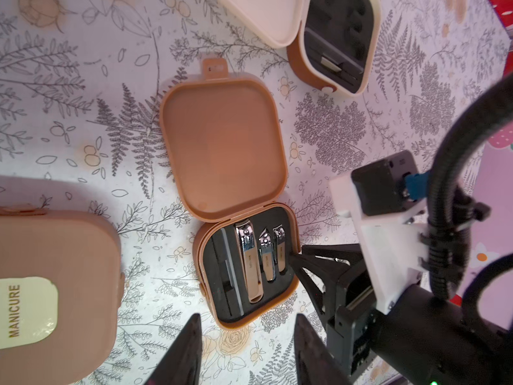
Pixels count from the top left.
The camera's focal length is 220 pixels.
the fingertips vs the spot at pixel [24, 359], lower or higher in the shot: higher
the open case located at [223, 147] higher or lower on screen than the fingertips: higher
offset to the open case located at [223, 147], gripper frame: left by 24 mm; up by 41 mm; forward by 123 mm
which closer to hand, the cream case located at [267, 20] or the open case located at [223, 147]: the open case
